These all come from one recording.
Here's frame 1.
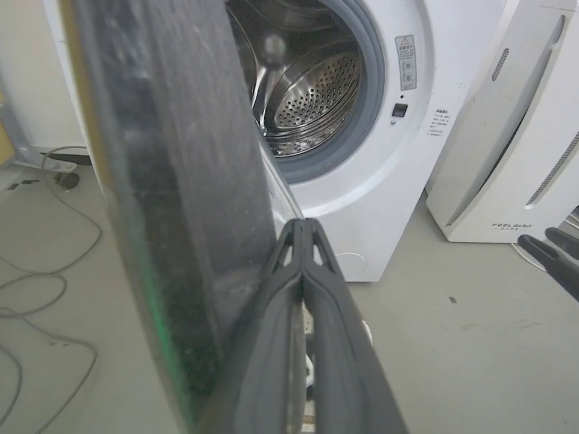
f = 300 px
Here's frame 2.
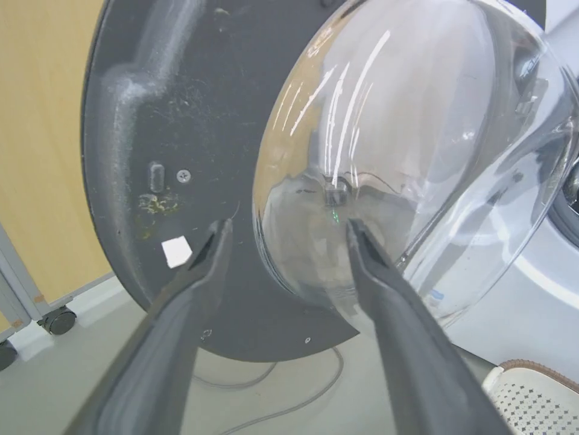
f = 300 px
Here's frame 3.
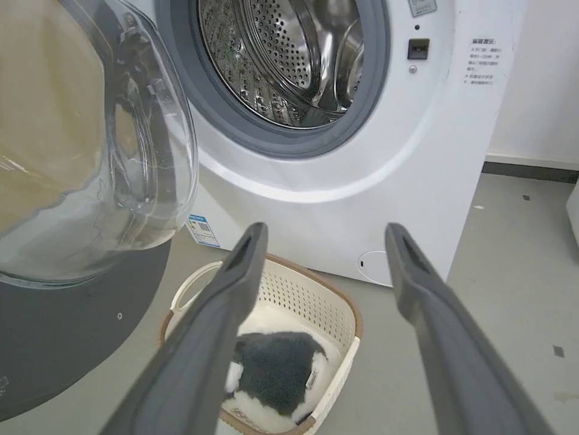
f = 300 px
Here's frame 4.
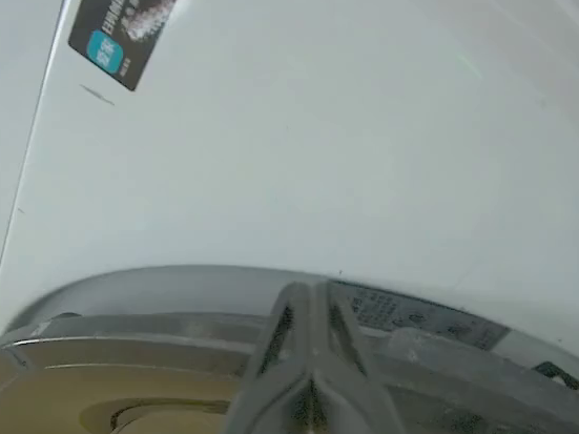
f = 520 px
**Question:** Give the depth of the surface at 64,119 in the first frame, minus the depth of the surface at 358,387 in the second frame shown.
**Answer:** 40.1 centimeters.

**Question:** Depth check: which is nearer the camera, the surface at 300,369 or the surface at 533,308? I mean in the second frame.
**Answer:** The surface at 533,308.

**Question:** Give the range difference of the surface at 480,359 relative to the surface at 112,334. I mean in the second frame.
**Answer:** -14.9 centimeters.

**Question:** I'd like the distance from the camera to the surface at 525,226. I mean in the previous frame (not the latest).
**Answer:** 69.6 centimeters.

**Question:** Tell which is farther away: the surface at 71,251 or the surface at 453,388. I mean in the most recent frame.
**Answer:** The surface at 71,251.

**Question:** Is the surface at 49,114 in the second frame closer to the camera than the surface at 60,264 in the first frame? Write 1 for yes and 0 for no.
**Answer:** 1

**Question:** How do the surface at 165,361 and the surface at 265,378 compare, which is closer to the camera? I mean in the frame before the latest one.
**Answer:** The surface at 165,361.

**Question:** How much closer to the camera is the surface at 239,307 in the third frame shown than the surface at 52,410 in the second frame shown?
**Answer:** 51.9 centimeters.

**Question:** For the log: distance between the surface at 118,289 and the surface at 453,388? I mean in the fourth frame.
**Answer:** 15.4 centimeters.

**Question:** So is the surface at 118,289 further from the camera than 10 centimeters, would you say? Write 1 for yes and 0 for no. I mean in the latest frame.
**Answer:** 1

